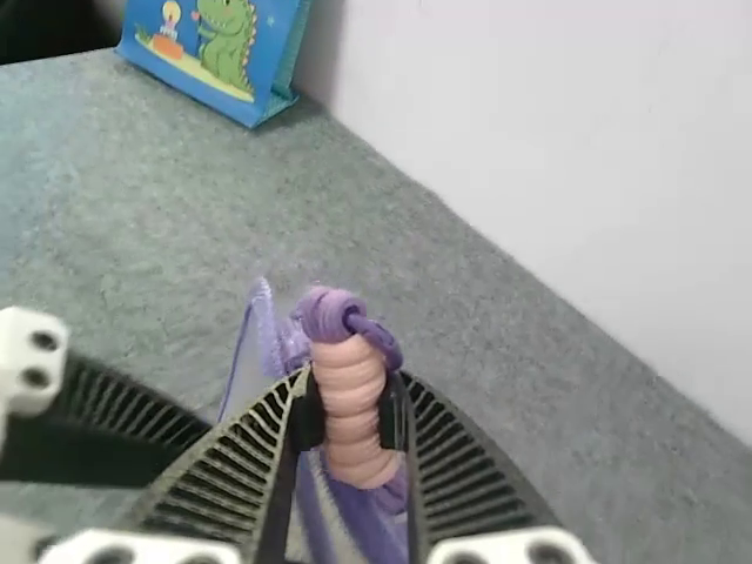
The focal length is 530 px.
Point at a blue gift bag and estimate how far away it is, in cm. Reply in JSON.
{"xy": [226, 52], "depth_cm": 54.2}
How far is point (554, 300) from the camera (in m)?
0.502
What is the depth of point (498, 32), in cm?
45.4
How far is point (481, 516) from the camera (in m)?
0.084
